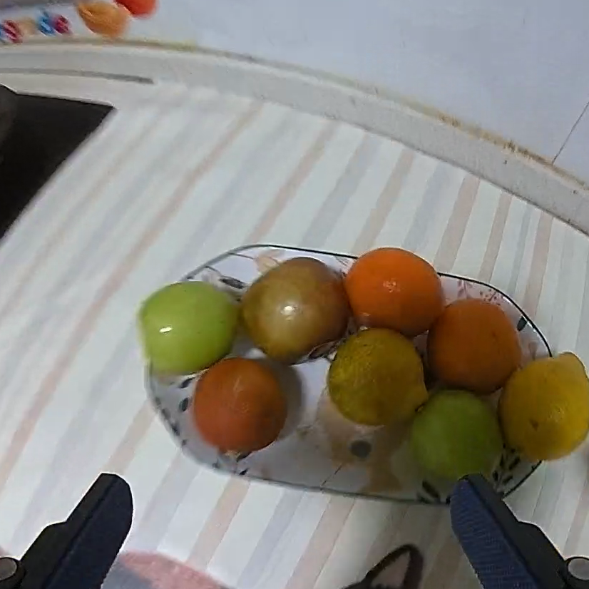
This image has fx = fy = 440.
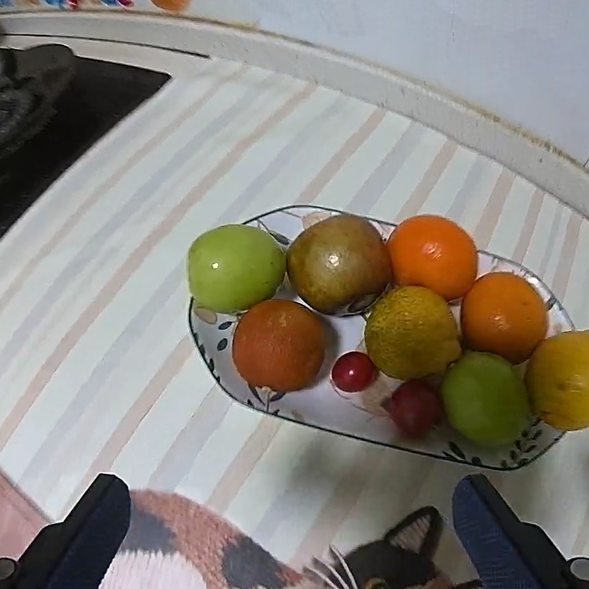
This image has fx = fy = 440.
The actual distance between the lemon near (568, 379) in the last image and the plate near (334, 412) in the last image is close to 0.14 m.
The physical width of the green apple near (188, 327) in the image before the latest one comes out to 0.06 m.
